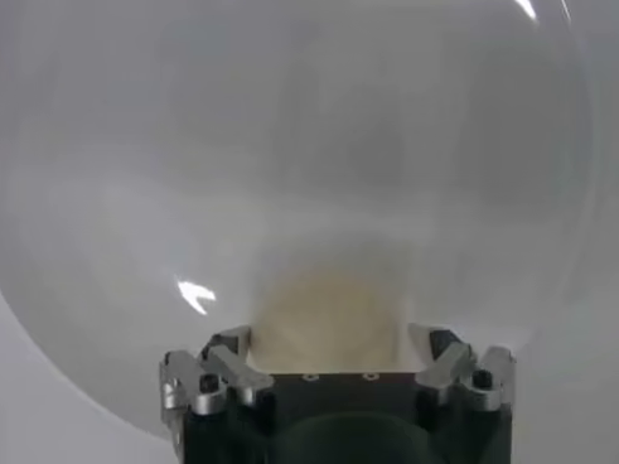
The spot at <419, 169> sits 23.0 cm from the camera.
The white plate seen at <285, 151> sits 22.5 cm from the camera.
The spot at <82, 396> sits 22.9 cm from the camera.
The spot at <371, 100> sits 22.3 cm from the camera.
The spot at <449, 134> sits 22.7 cm from the camera.
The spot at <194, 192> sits 22.4 cm from the camera.
